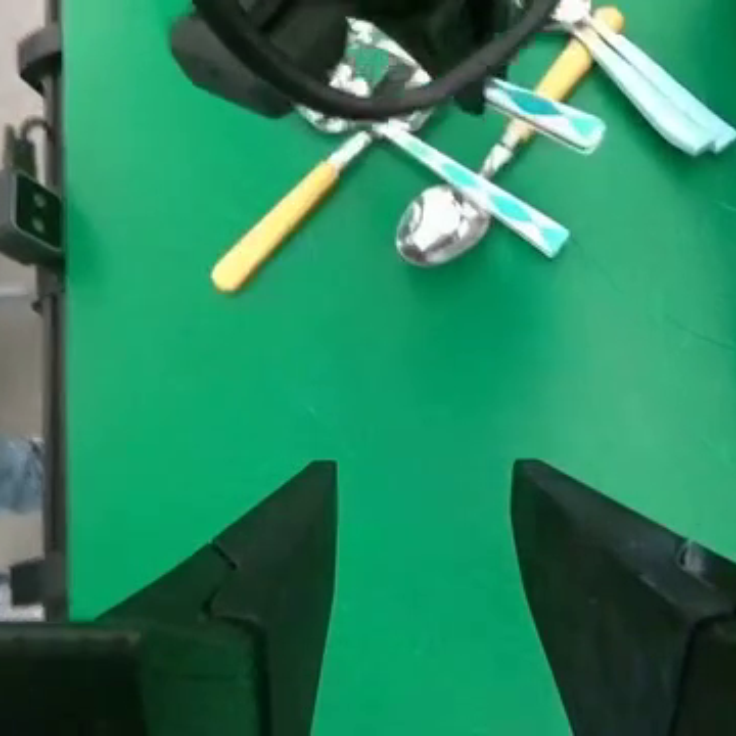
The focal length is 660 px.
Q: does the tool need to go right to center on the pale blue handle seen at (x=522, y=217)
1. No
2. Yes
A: 2. Yes
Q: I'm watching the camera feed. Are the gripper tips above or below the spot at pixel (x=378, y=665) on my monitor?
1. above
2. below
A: 1. above
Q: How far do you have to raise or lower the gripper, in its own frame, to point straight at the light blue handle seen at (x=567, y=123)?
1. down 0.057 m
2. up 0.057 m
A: 2. up 0.057 m
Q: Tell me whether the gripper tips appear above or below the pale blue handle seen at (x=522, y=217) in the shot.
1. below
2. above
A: 1. below
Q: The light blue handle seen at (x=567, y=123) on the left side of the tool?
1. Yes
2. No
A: 2. No
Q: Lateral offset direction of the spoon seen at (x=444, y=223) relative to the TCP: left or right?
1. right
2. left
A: 1. right
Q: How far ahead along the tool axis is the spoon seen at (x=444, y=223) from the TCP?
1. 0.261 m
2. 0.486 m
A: 1. 0.261 m
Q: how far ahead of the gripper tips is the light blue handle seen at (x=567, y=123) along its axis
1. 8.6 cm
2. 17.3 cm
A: 2. 17.3 cm
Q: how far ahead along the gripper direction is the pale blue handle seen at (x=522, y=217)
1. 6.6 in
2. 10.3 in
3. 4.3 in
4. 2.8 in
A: 2. 10.3 in
